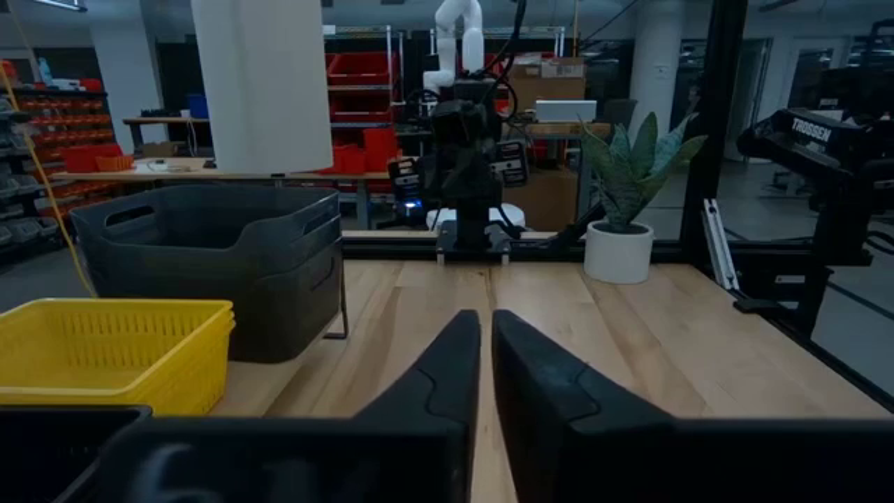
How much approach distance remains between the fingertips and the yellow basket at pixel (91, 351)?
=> Around 20.5 cm
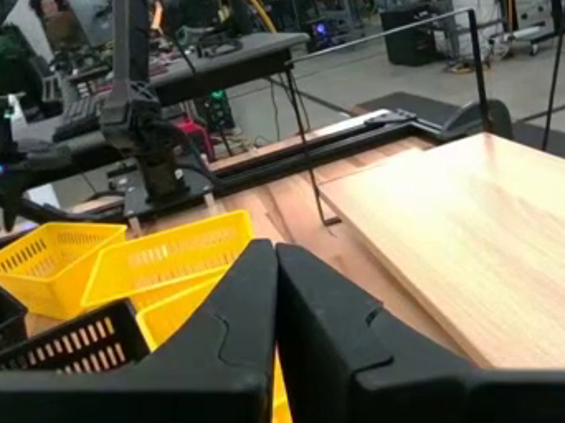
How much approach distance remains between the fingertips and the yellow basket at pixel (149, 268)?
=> Around 35.4 cm
